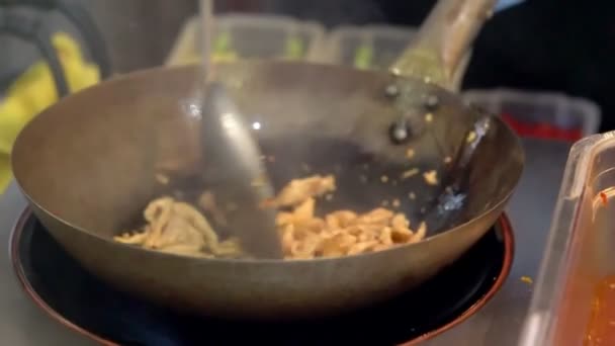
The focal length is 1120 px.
### What's the camera's distance to the clear plastic container at pixel 251,38? No need to be exact.
roughly 98 cm

### Compare the depth of the point at 258,202 and the point at 535,11. Which is farther?
the point at 535,11

### How long would a straight line from the clear plastic container at pixel 251,38 to the point at 443,178 be? No need to be exact.
roughly 35 cm

### How far is the point at 258,202 away from the point at 535,11? No need to be exact.
roughly 31 cm

### Between the point at 443,178 and the point at 593,27, which is nearer the lens?
the point at 443,178

